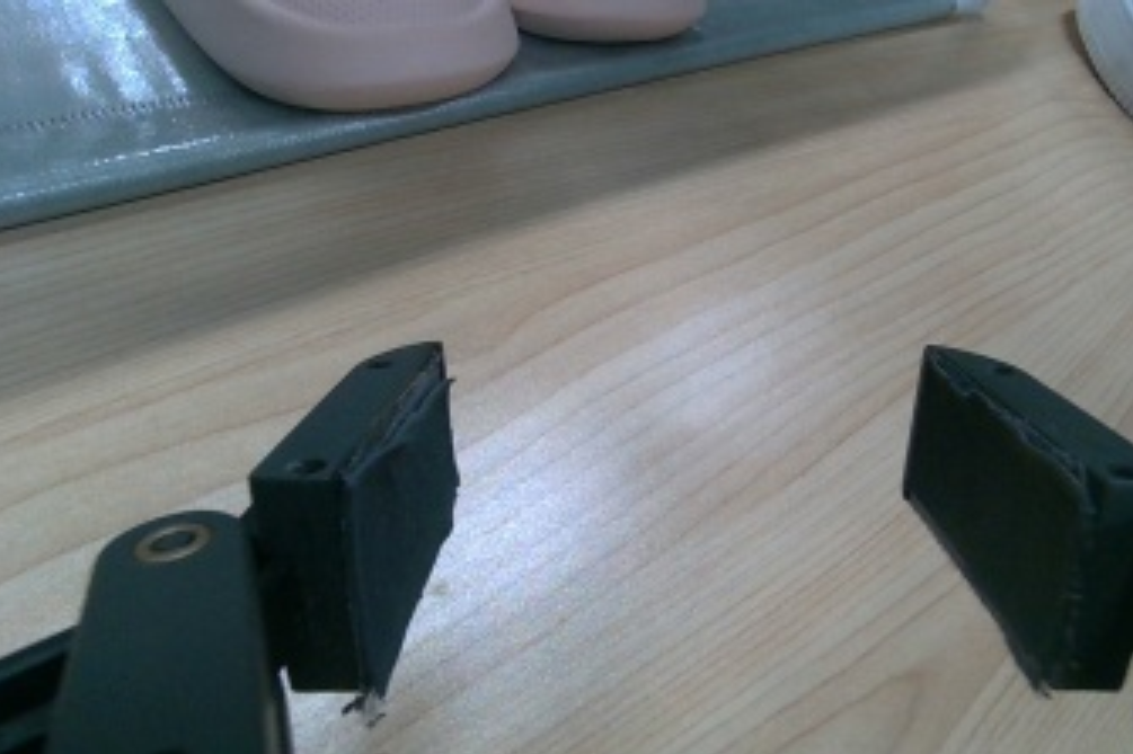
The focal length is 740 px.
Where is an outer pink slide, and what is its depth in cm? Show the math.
Pixel: (329, 55)
Endpoints: (211, 55), (512, 55)
Size in the image = 512 - 211 = 301 px
True size ≈ 7.9 cm
Depth = focal length * true size / size in the image = 740 * 7.9 / 301 = 19.4 cm
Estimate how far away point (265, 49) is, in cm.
18.3
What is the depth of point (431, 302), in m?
0.189
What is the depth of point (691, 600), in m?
0.166
